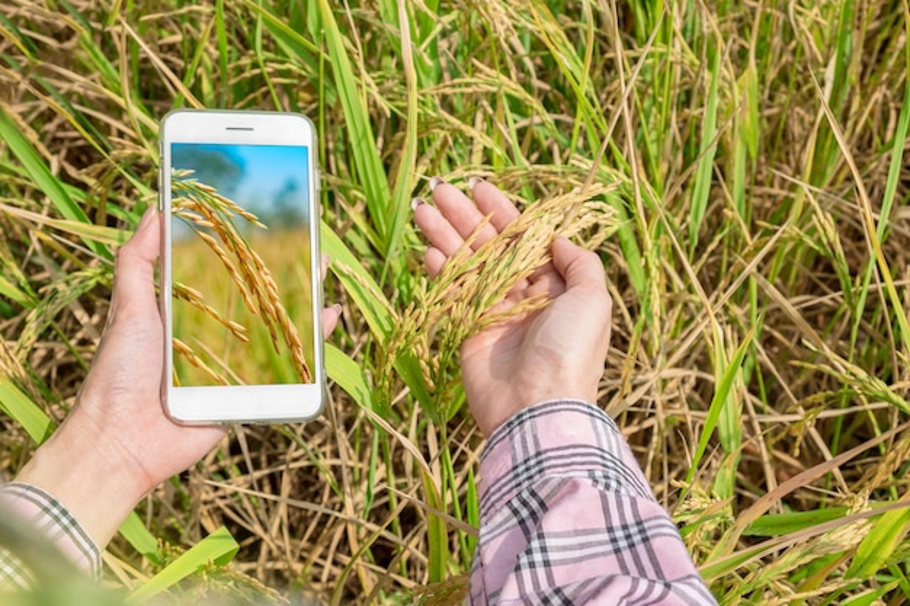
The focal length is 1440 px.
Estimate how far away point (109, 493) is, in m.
0.71
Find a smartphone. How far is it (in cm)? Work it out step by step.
Pixel: (240, 268)
Endpoints: (234, 114), (246, 422)
Apparent span = √((246 − 234)² + (422 − 114)²) = 308 px
Real span ≈ 15.7 cm
Depth = focal length × real span ÷ apparent span = 1440 × 15.7 ÷ 308 = 73.4 cm
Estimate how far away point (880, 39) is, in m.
0.91
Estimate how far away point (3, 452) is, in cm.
84.6
